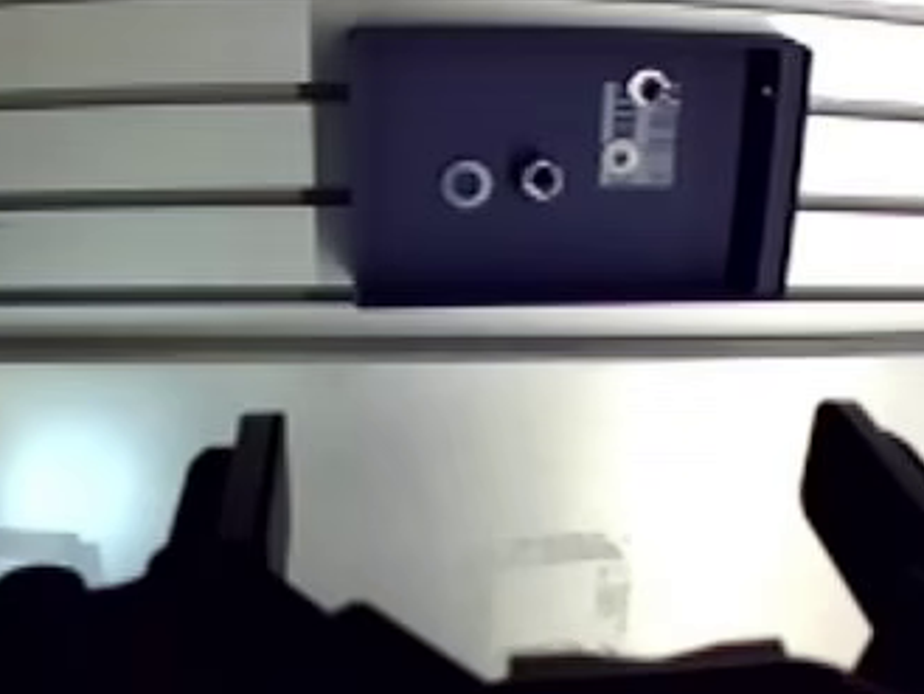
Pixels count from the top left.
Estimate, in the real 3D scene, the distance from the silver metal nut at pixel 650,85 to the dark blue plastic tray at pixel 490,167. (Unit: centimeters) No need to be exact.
8

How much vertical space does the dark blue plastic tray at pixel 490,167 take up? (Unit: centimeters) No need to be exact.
3

